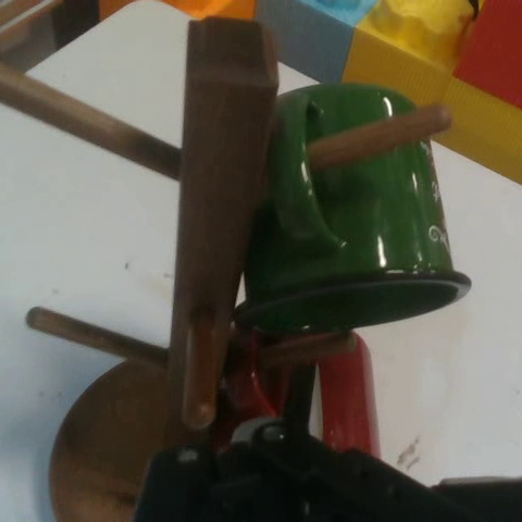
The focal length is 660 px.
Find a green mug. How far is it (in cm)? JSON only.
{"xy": [367, 228], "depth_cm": 22.2}
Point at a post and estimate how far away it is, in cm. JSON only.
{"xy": [221, 185], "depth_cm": 19.6}
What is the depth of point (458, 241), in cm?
58.4
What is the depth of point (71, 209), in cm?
50.7
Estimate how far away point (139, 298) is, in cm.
47.5
